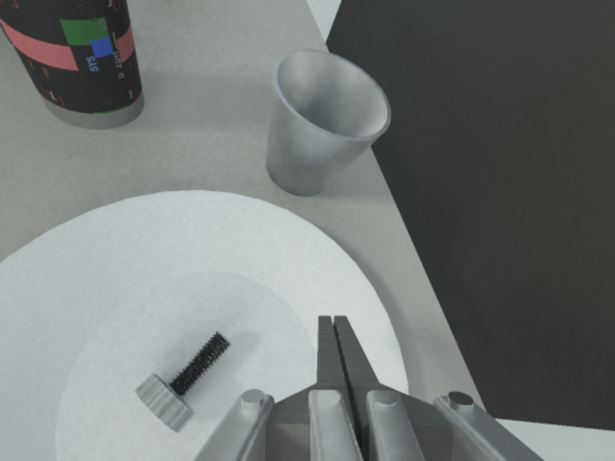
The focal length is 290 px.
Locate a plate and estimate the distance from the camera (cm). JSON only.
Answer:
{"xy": [156, 315], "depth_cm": 16.8}

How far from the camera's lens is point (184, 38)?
0.288 m

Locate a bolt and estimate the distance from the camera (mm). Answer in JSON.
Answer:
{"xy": [166, 398], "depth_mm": 130}

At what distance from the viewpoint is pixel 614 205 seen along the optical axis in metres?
0.337

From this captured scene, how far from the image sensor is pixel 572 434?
124.7 centimetres

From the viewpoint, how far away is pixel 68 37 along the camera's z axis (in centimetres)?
15.8

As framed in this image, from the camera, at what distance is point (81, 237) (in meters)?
0.159

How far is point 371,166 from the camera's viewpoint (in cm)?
29.2

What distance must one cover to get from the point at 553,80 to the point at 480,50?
0.423 feet

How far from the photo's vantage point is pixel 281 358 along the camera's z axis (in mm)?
179

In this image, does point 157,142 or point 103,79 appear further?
point 157,142

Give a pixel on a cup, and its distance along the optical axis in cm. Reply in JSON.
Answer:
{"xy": [330, 108], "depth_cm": 23.9}

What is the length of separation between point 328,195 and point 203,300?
0.134 m

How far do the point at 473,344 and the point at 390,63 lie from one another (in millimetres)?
597

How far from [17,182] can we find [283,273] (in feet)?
0.571

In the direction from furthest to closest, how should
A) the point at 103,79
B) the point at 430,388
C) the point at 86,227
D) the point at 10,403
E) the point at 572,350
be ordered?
the point at 572,350, the point at 430,388, the point at 103,79, the point at 86,227, the point at 10,403

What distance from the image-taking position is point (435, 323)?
232mm

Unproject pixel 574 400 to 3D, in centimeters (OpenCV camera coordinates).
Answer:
(35.8, 22.8, 39.2)

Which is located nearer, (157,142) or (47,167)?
(47,167)

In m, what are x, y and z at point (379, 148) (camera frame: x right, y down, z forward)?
(0.174, -0.200, 0.709)
